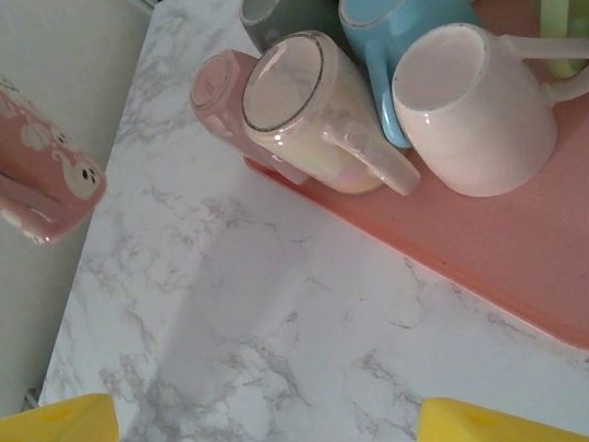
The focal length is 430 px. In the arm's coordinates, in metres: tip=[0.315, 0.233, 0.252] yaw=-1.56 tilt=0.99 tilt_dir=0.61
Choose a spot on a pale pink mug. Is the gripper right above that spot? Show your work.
Pale pink mug: pixel (40, 182)
Going straight down, the gripper lands at: (519, 407)
Gap right in the image ≈ -0.244 m
Gap up in the image ≈ 0.154 m
Image right, in the arm's axes = (cos(yaw), sin(yaw)) = (cos(-1.56), sin(-1.56)) = (0.011, -1.000)
Image up, in the arm's axes = (-sin(yaw), cos(yaw)) = (1.000, 0.011)
Move = gap right × image right + gap up × image up = -0.244 × (0.011, -1.000) + 0.154 × (1.000, 0.011) = (0.151, 0.246) m
Target = tip + move = (0.315, 0.233) + (0.151, 0.246) = (0.466, 0.479) m
Distance to move = √(0.151² + 0.246²) = 0.289 m
Lined up (within 0.02 m)? 0.289 ≥ 0.02, so no
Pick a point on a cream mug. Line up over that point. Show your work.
Cream mug: pixel (307, 106)
Going straight down, the gripper lands at: (519, 407)
Gap right in the image ≈ -0.065 m
Gap up in the image ≈ 0.182 m
Image right, in the arm's axes = (cos(yaw), sin(yaw)) = (cos(-1.56), sin(-1.56)) = (0.011, -1.000)
Image up, in the arm's axes = (-sin(yaw), cos(yaw)) = (1.000, 0.011)
Move = gap right × image right + gap up × image up = -0.065 × (0.011, -1.000) + 0.182 × (1.000, 0.011) = (0.181, 0.067) m
Target = tip + move = (0.315, 0.233) + (0.181, 0.067) = (0.496, 0.300) m
Distance to move = √(0.181² + 0.067²) = 0.193 m
Lined up already (within 0.02 m)? 0.193 ≥ 0.02, so no
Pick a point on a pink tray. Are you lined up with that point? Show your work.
Pink tray: pixel (530, 248)
Going straight down, the gripper lands at: (519, 407)
Gap right in the image ≈ 0.024 m
Gap up in the image ≈ 0.097 m
Image right, in the arm's axes = (cos(yaw), sin(yaw)) = (cos(-1.56), sin(-1.56)) = (0.011, -1.000)
Image up, in the arm's axes = (-sin(yaw), cos(yaw)) = (1.000, 0.011)
Move = gap right × image right + gap up × image up = 0.024 × (0.011, -1.000) + 0.097 × (1.000, 0.011) = (0.097, -0.023) m
Target = tip + move = (0.315, 0.233) + (0.097, -0.023) = (0.412, 0.210) m
Distance to move = √(0.097² + (-0.023)²) = 0.100 m
Lined up (within 0.02 m)? 0.100 ≥ 0.02, so no
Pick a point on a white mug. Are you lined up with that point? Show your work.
White mug: pixel (475, 111)
Going straight down, the gripper lands at: (519, 407)
Gap right in the image ≈ 0.025 m, ignoring height (the point only appears left of the landing spot because of the viewpoint)
Gap up in the image ≈ 0.149 m
Image right, in the arm's axes = (cos(yaw), sin(yaw)) = (cos(-1.56), sin(-1.56)) = (0.011, -1.000)
Image up, in the arm's axes = (-sin(yaw), cos(yaw)) = (1.000, 0.011)
Move = gap right × image right + gap up × image up = 0.025 × (0.011, -1.000) + 0.149 × (1.000, 0.011) = (0.149, -0.023) m
Target = tip + move = (0.315, 0.233) + (0.149, -0.023) = (0.464, 0.210) m
Distance to move = √(0.149² + (-0.023)²) = 0.151 m
Lined up (within 0.02 m)? 0.151 ≥ 0.02, so no
